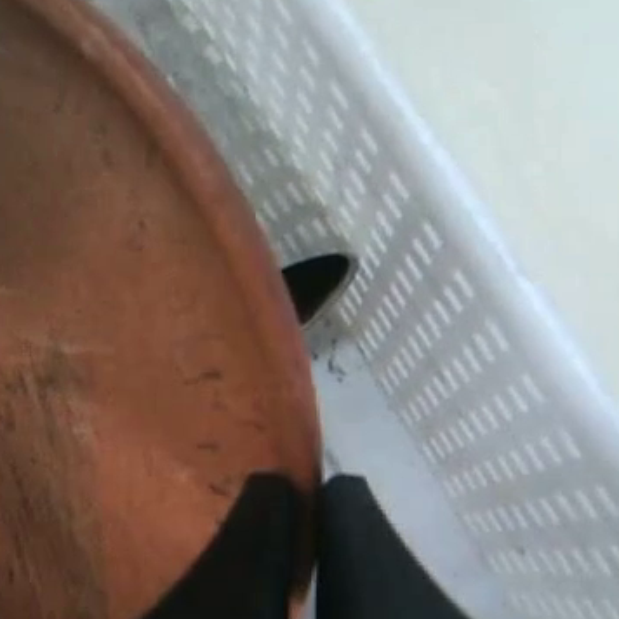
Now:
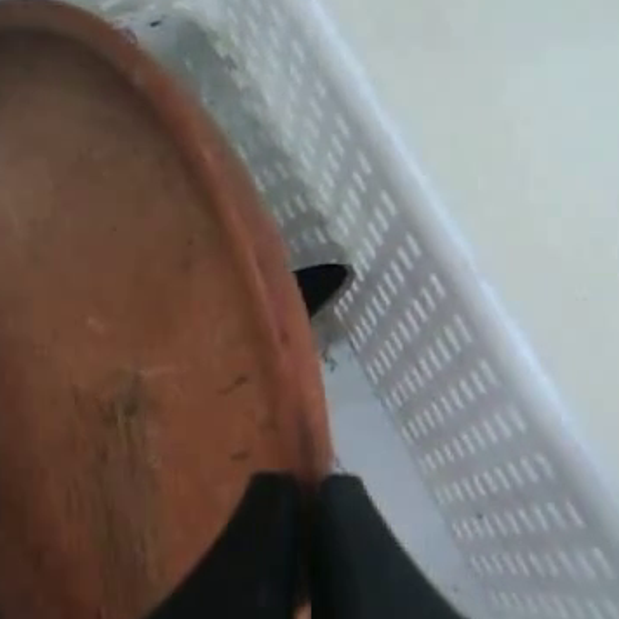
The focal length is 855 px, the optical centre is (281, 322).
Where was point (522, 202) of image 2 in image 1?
[549, 183]
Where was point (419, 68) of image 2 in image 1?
[431, 38]
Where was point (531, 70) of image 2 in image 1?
[555, 37]
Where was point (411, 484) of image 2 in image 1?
[432, 501]
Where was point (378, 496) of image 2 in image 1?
[395, 516]
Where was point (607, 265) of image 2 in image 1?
out of view
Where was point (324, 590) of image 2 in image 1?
on the gripper
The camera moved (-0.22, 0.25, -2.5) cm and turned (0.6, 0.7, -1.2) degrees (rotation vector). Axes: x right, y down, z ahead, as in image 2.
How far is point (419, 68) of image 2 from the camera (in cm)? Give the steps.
Match in image 1: (431, 38)
Lens distortion: small
Without the rotation = (431, 38) rotated by (-0.6, -0.7, 1.2) degrees = (426, 52)
Shift in y = 52 - 68 = -16 px
Pixels from centre = 52 - 322 = -270 px
Depth = (focal length × move down - pixels from centre × move ahead) / shift = (855 × 0.25 - (-270) × (-2.5)) / (-16) = (213.75 - 675) / (-16) = -461.25 / (-16) = 28.8 cm
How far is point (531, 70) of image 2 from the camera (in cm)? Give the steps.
Match in image 1: (555, 37)
Lens distortion: small
Without the rotation = (555, 37) rotated by (-0.6, -0.7, 1.2) degrees = (548, 54)
Shift in x = 548 - 531 = 17 px
Pixels from centre = 548 - 281 = 267 px
Depth = (focal length × move right - pixels from centre × move ahead) / shift = (855 × (-0.22) - 267 × (-2.5)) / 17 = (-188.1 - (-667.5)) / 17 = 479.4 / 17 = 28.2 cm
